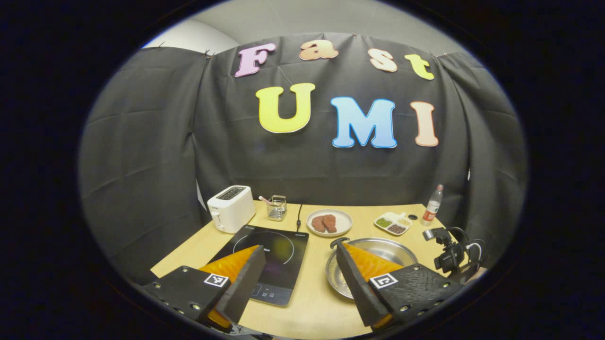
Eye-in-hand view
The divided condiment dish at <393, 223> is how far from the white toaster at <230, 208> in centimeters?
76.2 centimetres
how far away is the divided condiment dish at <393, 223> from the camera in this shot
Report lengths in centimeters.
61.0 centimetres
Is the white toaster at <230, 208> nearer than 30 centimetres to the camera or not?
nope
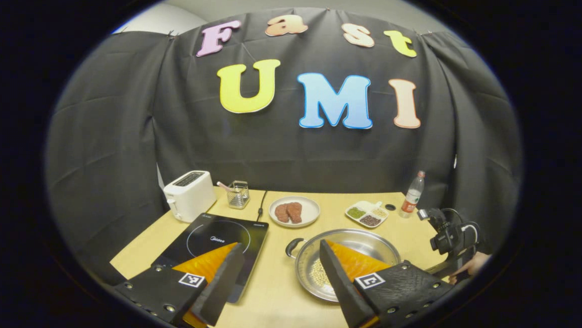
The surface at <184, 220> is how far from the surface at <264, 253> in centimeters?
39.5 centimetres
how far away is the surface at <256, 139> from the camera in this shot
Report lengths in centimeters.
83.5 centimetres
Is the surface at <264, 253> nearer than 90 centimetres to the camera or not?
yep
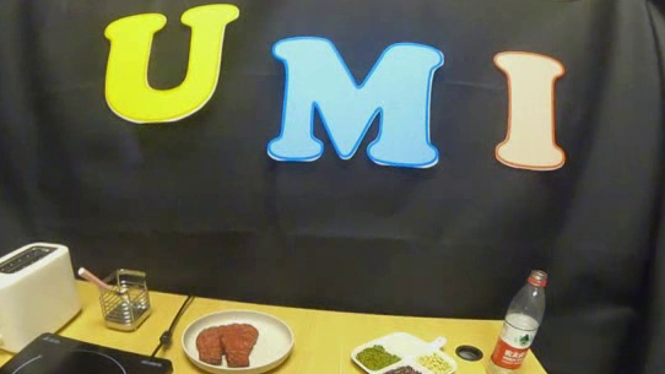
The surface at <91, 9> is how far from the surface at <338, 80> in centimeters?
67.1 centimetres
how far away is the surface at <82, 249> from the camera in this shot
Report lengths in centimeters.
83.4 centimetres
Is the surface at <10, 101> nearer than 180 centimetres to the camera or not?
yep
